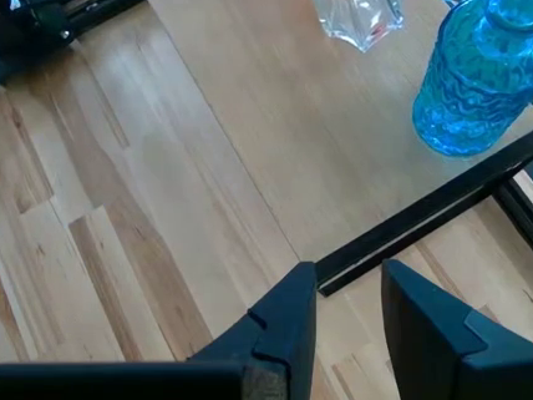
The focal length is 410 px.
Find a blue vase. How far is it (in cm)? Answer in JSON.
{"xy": [497, 52], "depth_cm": 19.1}
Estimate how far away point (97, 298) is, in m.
0.423
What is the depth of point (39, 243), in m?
0.442
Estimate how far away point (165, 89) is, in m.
0.479
